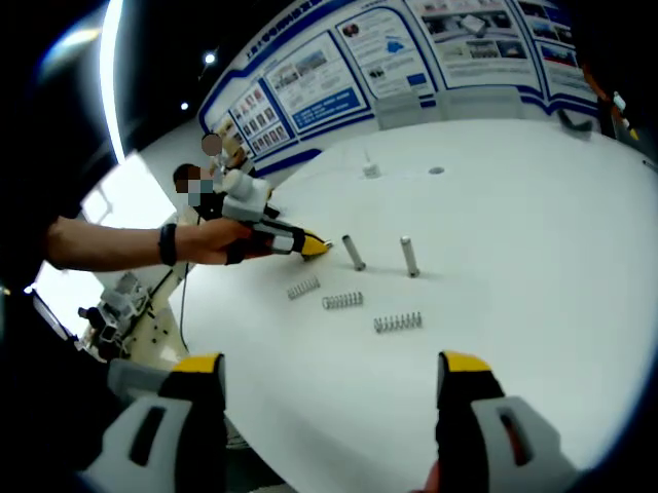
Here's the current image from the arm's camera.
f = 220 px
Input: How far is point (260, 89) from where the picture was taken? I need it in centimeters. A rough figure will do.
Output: 224 cm
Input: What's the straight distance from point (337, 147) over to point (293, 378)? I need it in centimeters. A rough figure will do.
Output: 109 cm
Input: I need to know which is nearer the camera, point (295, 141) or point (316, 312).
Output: point (316, 312)
